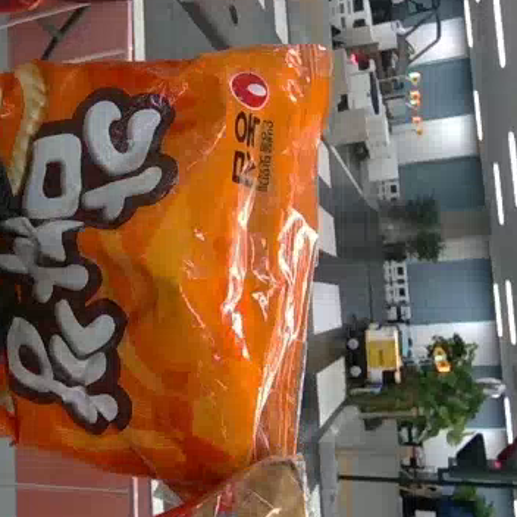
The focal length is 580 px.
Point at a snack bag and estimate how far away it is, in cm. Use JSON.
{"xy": [159, 248], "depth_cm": 15.0}
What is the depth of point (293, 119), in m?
0.164
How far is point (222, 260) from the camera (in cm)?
15.5
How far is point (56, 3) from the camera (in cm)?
21.6
